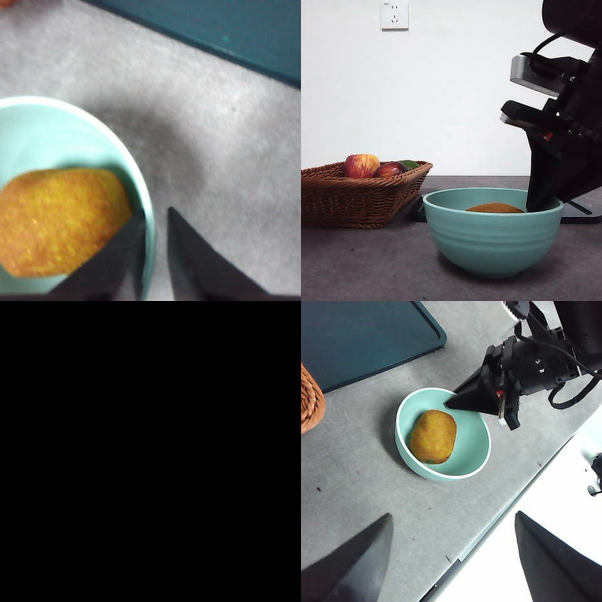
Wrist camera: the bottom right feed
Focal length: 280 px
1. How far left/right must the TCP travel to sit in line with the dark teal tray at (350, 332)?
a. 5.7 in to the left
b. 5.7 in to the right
a
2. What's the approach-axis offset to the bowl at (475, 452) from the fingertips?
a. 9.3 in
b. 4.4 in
a
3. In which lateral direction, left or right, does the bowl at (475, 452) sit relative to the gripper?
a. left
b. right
b
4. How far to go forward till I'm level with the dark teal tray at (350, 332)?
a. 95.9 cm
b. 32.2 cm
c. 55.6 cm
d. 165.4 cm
b
